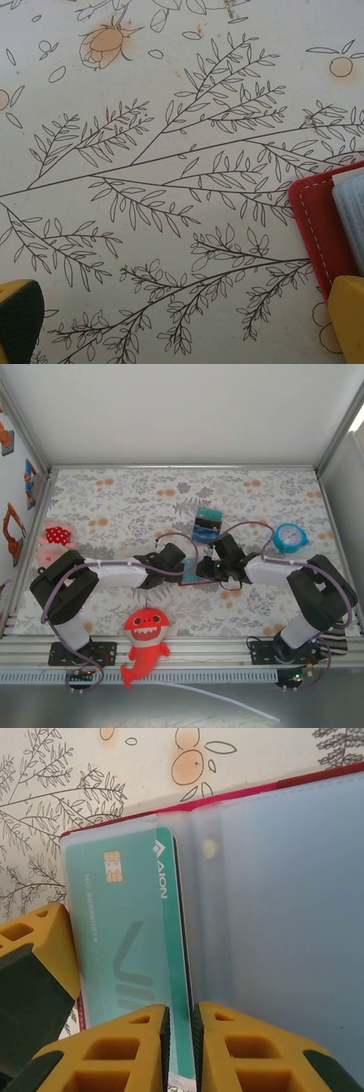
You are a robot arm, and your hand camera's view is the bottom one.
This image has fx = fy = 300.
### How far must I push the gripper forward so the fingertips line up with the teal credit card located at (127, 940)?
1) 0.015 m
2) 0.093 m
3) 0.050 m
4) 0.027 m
4) 0.027 m

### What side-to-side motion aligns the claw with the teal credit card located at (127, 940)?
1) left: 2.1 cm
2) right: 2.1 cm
1) left: 2.1 cm

